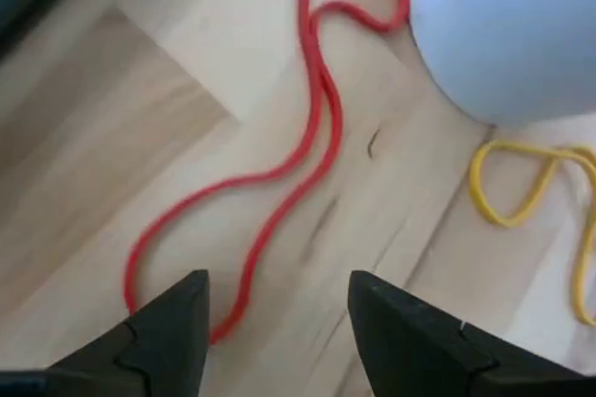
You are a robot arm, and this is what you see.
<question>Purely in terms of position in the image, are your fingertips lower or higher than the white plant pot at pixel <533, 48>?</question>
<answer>The fingertips are lower in the image.</answer>
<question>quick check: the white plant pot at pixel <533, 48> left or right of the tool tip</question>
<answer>Should be right.</answer>
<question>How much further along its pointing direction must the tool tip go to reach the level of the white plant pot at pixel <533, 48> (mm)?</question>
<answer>Approx. 26 mm.</answer>
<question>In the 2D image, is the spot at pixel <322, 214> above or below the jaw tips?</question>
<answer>In the 2D image, the spot at pixel <322, 214> is above the jaw tips.</answer>
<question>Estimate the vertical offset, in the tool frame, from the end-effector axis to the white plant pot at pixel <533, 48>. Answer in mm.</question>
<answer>Move the gripper 61 mm up.</answer>
